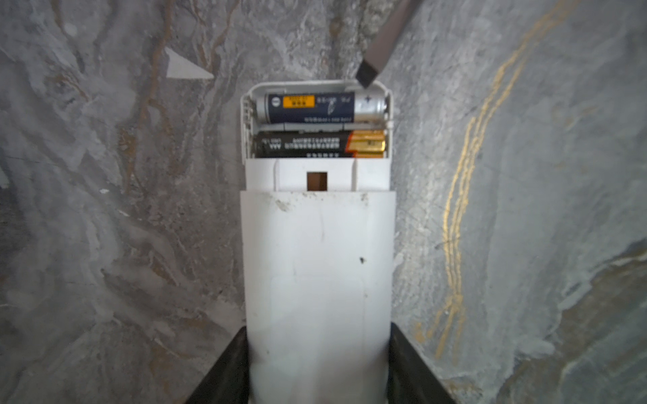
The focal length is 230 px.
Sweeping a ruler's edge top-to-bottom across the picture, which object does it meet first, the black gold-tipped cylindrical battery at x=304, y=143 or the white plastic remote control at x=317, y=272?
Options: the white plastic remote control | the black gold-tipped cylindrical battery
the black gold-tipped cylindrical battery
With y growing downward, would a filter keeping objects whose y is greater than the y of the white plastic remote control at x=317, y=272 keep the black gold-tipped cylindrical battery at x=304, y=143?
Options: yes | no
no
